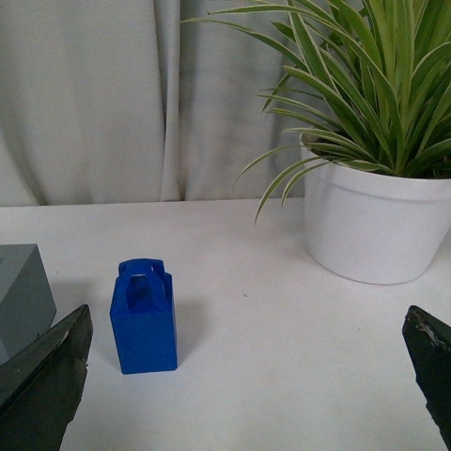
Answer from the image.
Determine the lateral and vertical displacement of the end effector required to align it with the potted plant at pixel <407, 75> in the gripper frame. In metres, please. right: 0.154; up: 0.027
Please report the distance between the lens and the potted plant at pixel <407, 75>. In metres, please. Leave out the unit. 0.306
